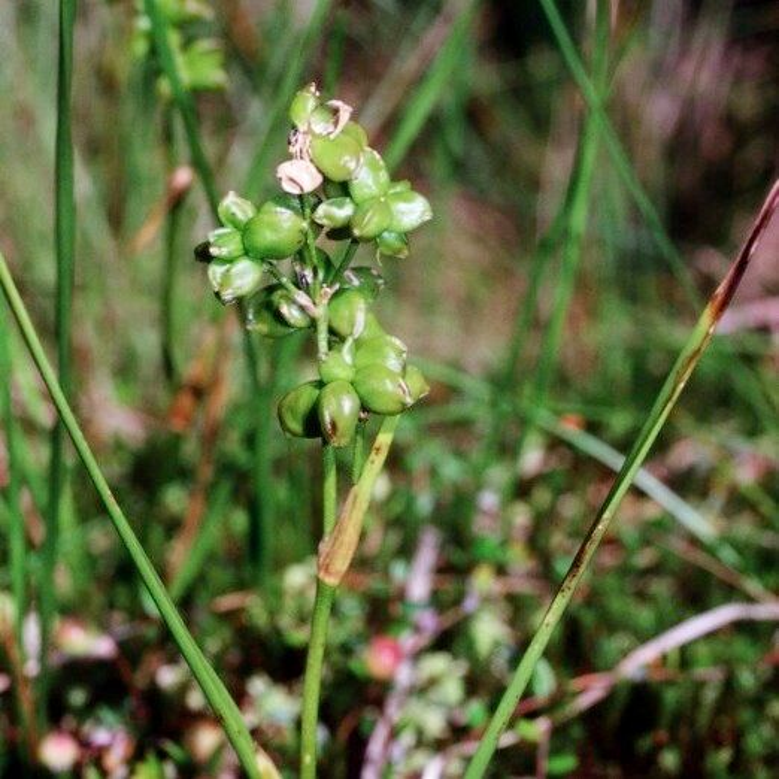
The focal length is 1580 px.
Give the depth of the grass blade near (621, 484) relative to the camera.
a) 5.5 cm b) 17.2 cm c) 9.8 cm
b) 17.2 cm
